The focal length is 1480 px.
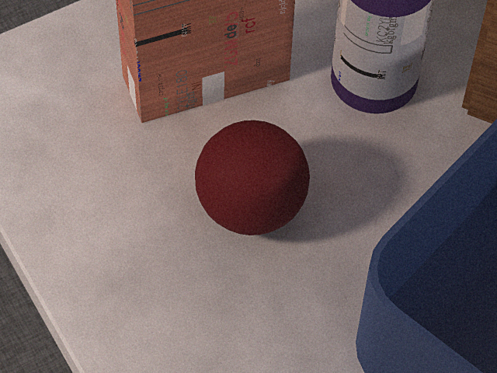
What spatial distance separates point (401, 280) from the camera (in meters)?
0.848

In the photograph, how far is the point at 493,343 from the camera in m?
0.839

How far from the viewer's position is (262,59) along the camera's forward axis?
907 millimetres

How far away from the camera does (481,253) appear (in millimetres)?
869

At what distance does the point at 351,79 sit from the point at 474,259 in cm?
13.4

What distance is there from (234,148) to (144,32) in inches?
3.33

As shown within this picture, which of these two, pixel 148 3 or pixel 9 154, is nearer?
pixel 148 3

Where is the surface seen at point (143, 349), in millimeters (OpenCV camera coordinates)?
(-59, 92, 836)

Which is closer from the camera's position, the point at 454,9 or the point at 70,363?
the point at 70,363

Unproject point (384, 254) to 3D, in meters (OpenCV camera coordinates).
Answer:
(0.072, 0.036, 0.783)

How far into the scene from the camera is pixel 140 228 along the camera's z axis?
2.881 ft

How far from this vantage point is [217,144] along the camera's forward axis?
2.752 ft

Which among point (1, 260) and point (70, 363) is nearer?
point (70, 363)

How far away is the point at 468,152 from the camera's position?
31.67 inches

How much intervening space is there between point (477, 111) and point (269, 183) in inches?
6.54

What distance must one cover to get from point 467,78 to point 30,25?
0.929 ft

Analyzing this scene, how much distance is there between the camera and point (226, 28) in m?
0.868
